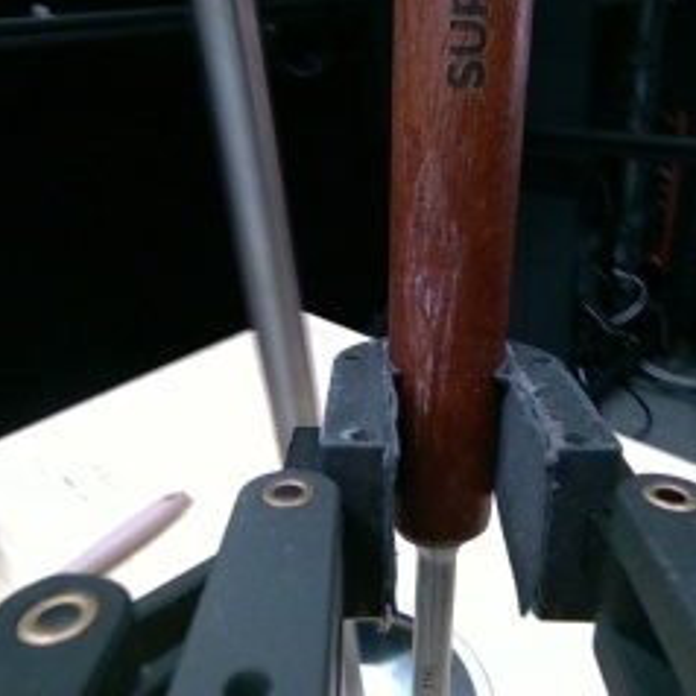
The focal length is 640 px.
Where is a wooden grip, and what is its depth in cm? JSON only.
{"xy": [460, 30], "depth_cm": 7.8}
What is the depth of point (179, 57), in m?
1.189
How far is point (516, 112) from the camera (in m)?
0.082
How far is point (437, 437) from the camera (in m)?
0.091
